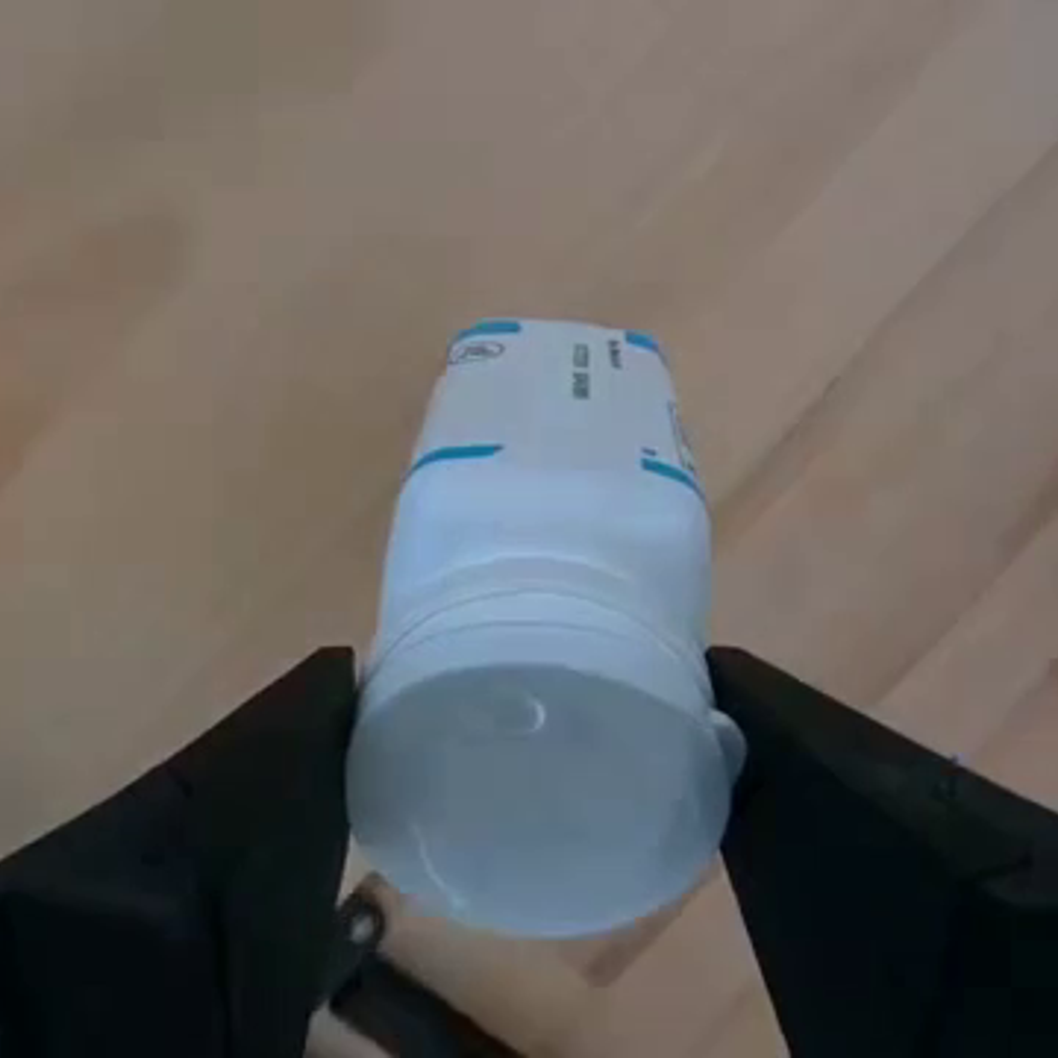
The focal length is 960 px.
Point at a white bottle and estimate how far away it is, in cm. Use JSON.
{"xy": [548, 750], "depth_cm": 9.0}
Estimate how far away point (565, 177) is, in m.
0.192
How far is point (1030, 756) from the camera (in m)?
0.397
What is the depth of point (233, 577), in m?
0.202
